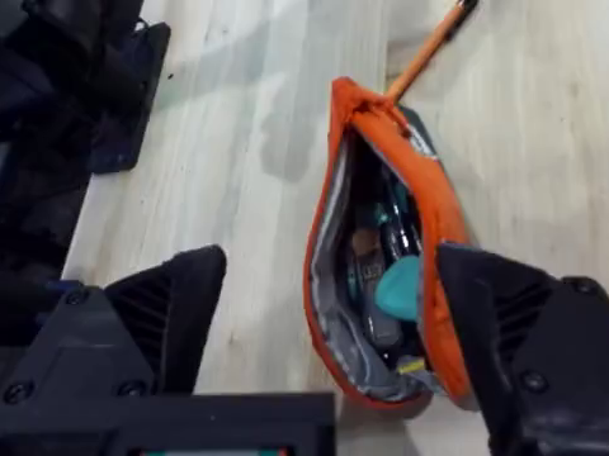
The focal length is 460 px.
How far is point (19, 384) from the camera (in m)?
0.11
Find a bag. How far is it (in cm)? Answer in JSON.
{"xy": [388, 209], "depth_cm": 32.8}
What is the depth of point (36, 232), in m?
2.06
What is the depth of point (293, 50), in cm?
47.3
